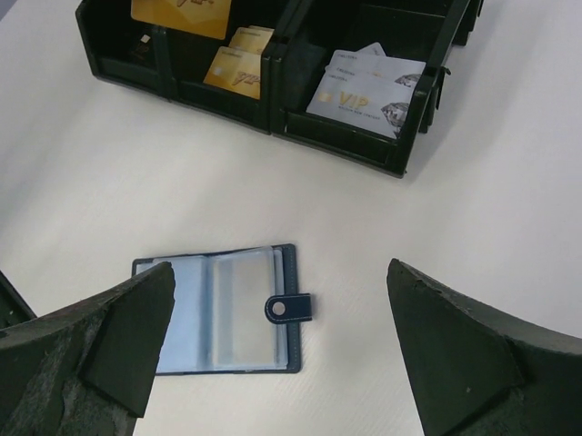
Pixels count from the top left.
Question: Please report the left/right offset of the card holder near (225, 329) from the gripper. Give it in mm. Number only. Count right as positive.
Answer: -51

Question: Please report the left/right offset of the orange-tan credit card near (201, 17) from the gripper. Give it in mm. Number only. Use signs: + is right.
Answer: -70

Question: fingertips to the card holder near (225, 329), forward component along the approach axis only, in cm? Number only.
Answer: 4.1

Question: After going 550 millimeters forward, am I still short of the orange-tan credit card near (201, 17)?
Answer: No

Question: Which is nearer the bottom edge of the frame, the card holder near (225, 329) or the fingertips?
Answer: The card holder near (225, 329)

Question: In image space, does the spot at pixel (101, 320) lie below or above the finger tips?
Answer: Below

